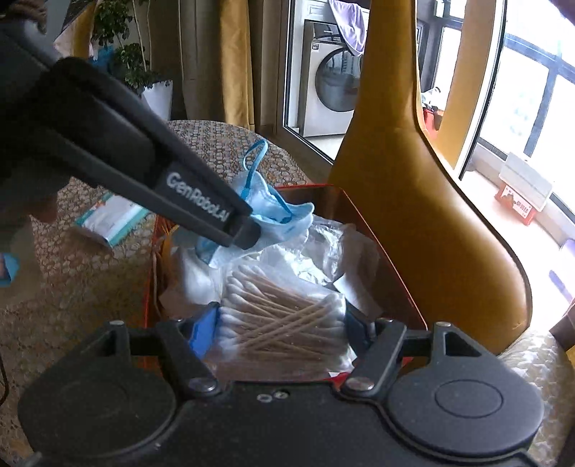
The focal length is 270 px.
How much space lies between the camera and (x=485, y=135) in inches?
62.87

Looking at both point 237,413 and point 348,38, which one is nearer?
point 237,413

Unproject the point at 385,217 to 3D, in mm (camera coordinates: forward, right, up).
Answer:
(548, 224, 61)

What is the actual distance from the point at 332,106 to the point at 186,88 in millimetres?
995

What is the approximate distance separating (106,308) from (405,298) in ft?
0.874

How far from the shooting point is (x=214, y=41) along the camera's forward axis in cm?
122.2

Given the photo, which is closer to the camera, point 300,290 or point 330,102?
point 300,290

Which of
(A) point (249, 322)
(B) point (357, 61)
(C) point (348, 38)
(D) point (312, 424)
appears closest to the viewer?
(D) point (312, 424)

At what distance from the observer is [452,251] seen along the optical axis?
0.410 m

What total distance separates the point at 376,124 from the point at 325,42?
46.99 inches

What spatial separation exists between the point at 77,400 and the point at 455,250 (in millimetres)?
511

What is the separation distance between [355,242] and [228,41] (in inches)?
59.18

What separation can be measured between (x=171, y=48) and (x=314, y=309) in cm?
194.1

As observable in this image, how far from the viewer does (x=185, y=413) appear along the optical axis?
4.6cm

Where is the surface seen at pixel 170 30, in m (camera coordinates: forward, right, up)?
(1.201, -0.731, 1.404)

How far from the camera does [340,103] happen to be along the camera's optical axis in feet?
5.352

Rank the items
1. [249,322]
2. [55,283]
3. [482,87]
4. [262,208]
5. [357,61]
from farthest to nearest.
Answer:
[357,61] → [482,87] → [55,283] → [262,208] → [249,322]

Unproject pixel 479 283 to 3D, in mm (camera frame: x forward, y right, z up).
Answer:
(368, 340, -65)

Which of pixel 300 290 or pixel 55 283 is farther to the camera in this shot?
pixel 55 283

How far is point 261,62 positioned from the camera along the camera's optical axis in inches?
49.85

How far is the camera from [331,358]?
11.8 centimetres

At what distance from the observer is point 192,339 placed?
9.1cm

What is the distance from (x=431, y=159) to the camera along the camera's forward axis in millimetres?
484
